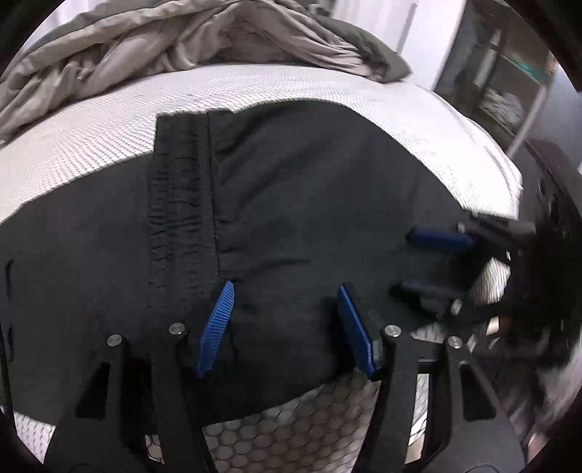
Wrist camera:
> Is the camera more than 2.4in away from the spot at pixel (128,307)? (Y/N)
Y.
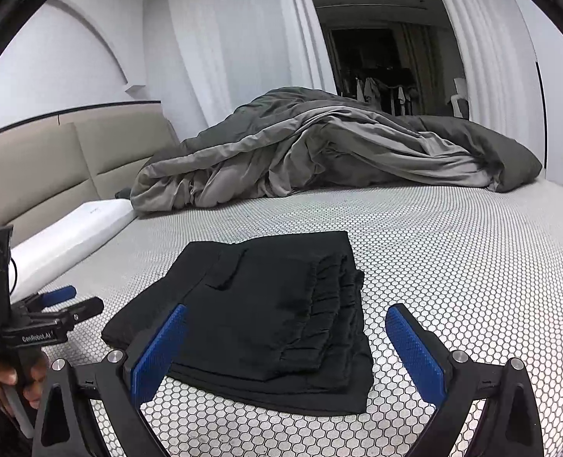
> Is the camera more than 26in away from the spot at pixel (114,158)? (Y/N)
Y.
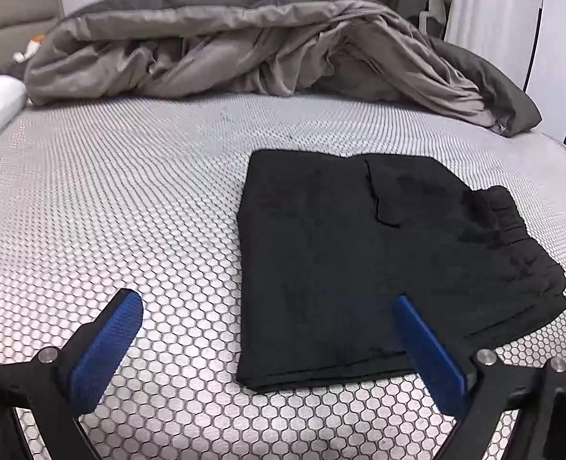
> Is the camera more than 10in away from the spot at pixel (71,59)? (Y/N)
Y.
